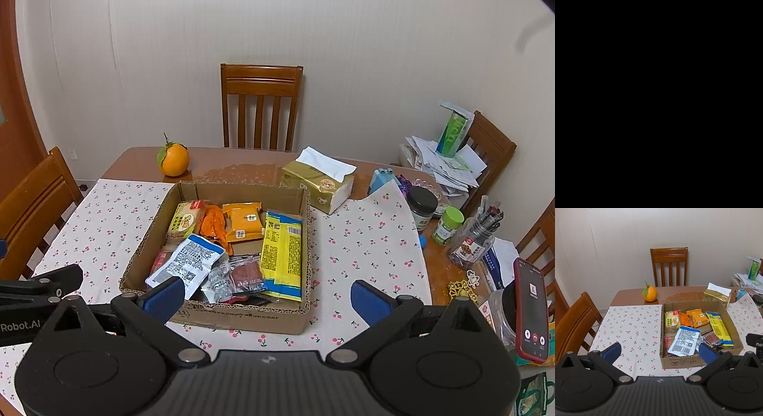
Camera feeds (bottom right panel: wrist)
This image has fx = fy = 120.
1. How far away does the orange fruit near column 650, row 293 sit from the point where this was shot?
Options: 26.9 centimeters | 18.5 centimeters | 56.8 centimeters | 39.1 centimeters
56.8 centimeters
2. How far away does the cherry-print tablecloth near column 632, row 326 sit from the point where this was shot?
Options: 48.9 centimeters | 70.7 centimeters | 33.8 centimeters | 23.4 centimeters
48.9 centimeters
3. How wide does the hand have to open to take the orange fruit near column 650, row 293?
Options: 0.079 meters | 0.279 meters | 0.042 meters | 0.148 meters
0.079 meters
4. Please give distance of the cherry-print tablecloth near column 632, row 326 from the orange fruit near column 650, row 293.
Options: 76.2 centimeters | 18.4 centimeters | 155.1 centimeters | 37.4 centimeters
18.4 centimeters
